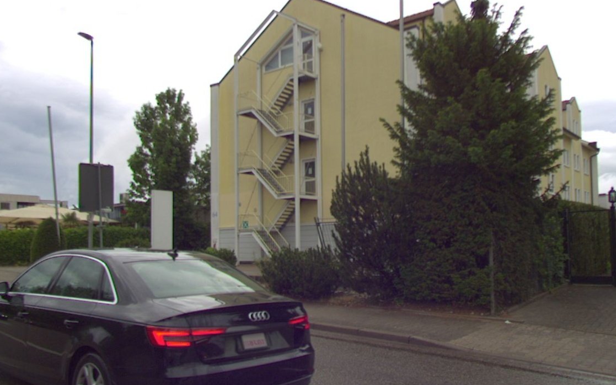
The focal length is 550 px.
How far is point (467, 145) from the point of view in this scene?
33.8 feet

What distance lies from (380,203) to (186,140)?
29042mm

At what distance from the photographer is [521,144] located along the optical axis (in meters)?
10.4

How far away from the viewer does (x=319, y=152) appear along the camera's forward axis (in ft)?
95.4

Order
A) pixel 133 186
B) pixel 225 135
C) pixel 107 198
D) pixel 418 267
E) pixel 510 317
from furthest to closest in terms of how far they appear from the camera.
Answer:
pixel 133 186, pixel 225 135, pixel 107 198, pixel 418 267, pixel 510 317

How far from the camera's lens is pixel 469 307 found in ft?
33.9

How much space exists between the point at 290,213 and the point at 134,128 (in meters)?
14.4

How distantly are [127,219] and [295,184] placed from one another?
17691 millimetres

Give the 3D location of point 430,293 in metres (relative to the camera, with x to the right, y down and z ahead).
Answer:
(2.40, 1.94, 10.76)

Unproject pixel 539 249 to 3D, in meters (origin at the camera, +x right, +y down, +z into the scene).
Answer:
(5.06, 1.21, 11.98)

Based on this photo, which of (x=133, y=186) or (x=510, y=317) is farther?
(x=133, y=186)

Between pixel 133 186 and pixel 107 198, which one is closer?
pixel 107 198

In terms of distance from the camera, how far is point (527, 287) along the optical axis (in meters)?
11.1

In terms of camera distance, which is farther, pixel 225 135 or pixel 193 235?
pixel 193 235

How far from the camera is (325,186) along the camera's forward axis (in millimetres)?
28845

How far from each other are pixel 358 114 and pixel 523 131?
1806 centimetres

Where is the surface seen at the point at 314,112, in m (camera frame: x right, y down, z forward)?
(0.34, -4.47, 31.93)

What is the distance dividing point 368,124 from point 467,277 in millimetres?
17860

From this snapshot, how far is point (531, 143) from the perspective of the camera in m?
10.1

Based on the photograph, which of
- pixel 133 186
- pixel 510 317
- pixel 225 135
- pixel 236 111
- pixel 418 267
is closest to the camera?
pixel 510 317

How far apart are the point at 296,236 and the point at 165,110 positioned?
14910mm

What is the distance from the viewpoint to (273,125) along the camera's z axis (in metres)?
29.8

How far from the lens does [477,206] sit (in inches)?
425
